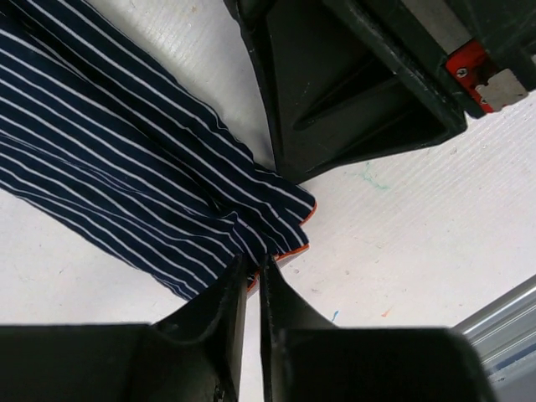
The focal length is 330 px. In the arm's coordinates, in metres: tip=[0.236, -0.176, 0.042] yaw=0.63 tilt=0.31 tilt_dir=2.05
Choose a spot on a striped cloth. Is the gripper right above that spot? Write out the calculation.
Striped cloth: pixel (110, 148)
Spot straight below the gripper: (255, 245)
Offset right in the picture ≈ -0.060 m
Offset up in the picture ≈ 0.046 m
Picture right, in the arm's axes = (cos(yaw), sin(yaw)) = (cos(0.63), sin(0.63)) = (0.808, 0.589)
Picture up, in the arm's axes = (-sin(yaw), cos(yaw)) = (-0.589, 0.808)
Move = offset right × picture right + offset up × picture up = -0.060 × (0.808, 0.589) + 0.046 × (-0.589, 0.808) = (-0.076, 0.002) m
New position = tip + move = (0.236, -0.176) + (-0.076, 0.002) = (0.160, -0.174) m
Distance to move = √((-0.076)² + 0.002²) = 0.076 m
Lined up (within 0.02 m)? 0.076 ≥ 0.02, so no
